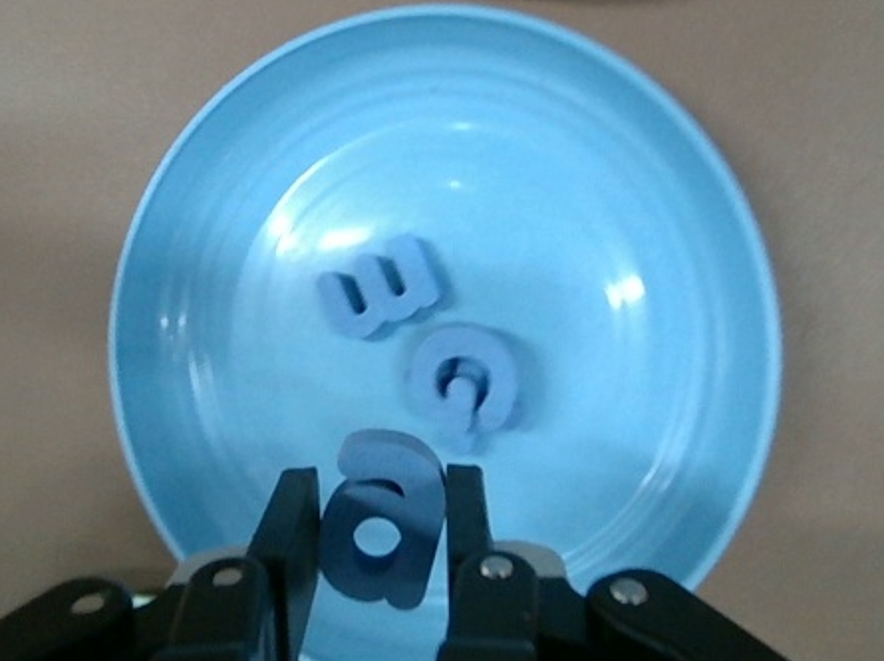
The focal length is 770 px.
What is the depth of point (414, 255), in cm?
24.2
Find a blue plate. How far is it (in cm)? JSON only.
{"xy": [583, 225], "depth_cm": 23.8}
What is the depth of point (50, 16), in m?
0.297
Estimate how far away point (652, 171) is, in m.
0.228
